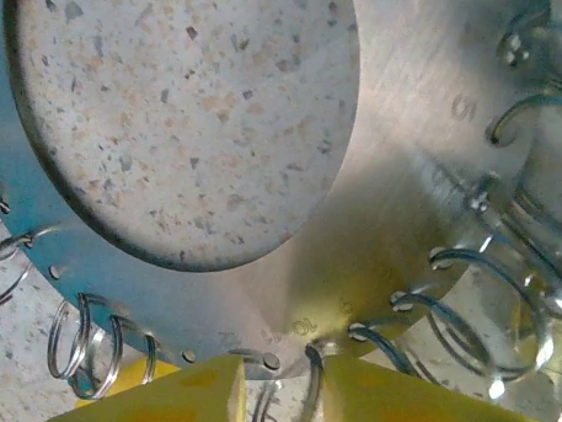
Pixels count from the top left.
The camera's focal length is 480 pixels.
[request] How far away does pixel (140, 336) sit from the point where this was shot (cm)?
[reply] 12.1 centimeters
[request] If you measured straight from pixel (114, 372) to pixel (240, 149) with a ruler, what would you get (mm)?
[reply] 70 millimeters
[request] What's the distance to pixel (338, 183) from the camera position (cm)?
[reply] 8.8 centimeters
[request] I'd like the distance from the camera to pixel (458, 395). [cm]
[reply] 7.2 centimeters
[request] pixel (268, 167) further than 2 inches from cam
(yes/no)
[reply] yes
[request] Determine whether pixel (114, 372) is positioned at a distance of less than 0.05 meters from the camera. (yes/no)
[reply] no
